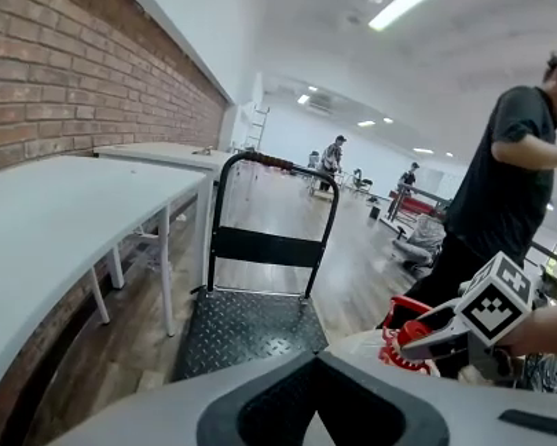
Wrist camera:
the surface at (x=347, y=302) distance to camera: 1.4 meters
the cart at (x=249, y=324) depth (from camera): 0.8 meters
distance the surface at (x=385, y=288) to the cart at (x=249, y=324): 1.4 meters
